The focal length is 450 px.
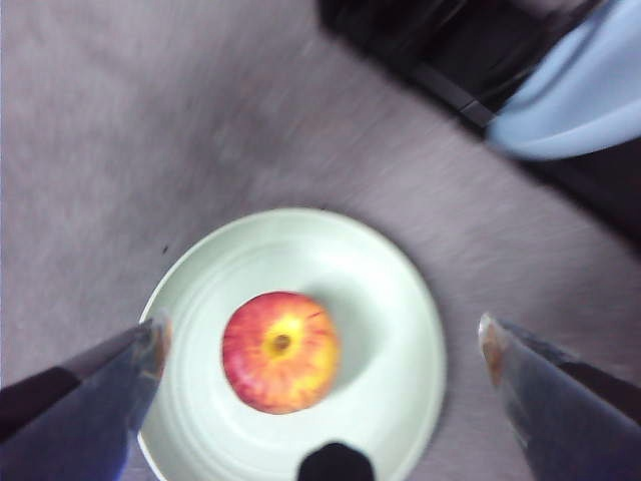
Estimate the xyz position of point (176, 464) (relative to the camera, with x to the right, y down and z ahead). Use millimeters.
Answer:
(-91, 136, 273)

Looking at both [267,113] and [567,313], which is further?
[267,113]

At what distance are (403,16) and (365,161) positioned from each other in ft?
0.370

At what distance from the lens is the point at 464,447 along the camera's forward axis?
292 mm

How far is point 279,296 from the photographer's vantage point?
0.254 metres

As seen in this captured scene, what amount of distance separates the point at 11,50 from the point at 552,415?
1.638 ft

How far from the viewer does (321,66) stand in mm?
380

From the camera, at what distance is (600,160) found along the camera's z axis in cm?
33.4

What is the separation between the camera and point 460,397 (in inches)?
11.84

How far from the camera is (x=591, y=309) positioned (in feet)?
1.015

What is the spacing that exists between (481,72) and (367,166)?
0.110 metres

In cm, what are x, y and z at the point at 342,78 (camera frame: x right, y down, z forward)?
(1.1, -13.3, 37.5)

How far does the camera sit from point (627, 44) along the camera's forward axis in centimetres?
20.7

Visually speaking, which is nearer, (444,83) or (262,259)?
(262,259)

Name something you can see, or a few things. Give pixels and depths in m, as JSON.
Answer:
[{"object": "plate rack", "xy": [441, 51], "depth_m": 0.350}, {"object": "blue plate", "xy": [576, 101], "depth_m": 0.216}, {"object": "green plate", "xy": [390, 301], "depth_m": 0.309}, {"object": "apple", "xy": [280, 351], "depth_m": 0.244}]

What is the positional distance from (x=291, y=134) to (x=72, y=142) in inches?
7.10

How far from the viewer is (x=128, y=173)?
36.0cm
